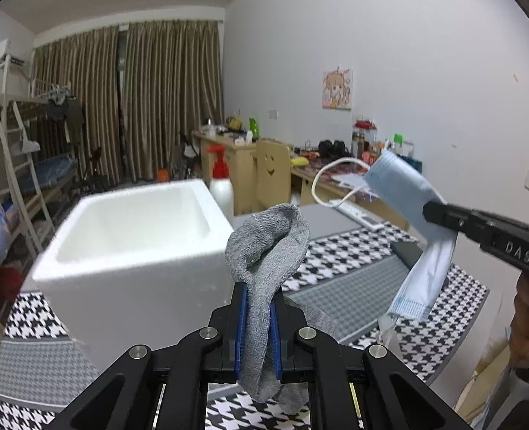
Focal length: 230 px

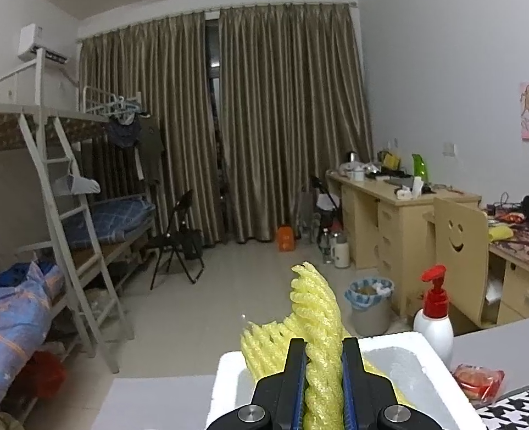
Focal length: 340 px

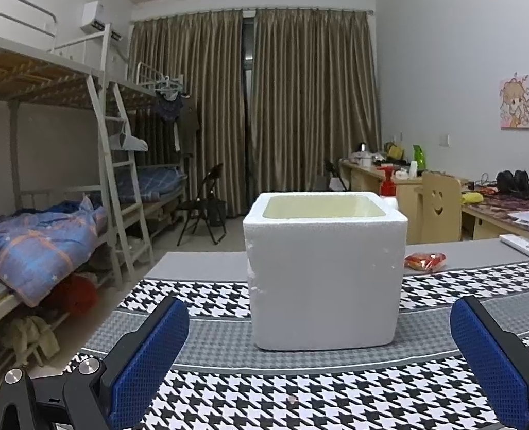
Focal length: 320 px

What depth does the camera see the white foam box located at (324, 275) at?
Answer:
32 centimetres
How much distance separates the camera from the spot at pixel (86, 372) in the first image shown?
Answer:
16 centimetres
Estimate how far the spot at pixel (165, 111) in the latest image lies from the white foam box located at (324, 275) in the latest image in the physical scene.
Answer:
297 centimetres
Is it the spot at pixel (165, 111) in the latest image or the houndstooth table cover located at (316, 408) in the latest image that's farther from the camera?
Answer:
the spot at pixel (165, 111) in the latest image
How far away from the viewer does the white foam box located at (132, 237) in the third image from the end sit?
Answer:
27 centimetres
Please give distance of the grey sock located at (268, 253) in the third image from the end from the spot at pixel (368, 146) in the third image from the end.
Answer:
131 centimetres
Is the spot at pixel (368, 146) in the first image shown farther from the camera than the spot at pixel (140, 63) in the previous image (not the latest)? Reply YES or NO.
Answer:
NO
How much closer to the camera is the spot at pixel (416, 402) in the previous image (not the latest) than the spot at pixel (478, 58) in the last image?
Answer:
131 centimetres
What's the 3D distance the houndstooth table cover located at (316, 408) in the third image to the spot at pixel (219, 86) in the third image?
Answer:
397 centimetres
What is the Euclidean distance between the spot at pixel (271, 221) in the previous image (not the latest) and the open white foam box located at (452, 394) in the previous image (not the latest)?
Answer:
361 centimetres
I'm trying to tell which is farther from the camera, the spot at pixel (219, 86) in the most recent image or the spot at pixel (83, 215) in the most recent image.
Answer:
the spot at pixel (219, 86) in the most recent image
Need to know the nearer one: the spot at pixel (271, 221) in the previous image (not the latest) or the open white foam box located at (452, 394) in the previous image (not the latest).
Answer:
the open white foam box located at (452, 394) in the previous image (not the latest)
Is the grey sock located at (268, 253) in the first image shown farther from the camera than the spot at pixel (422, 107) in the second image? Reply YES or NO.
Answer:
NO
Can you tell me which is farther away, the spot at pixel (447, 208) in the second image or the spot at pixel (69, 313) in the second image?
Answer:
the spot at pixel (69, 313) in the second image
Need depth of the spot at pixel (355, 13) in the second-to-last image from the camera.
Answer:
341 centimetres
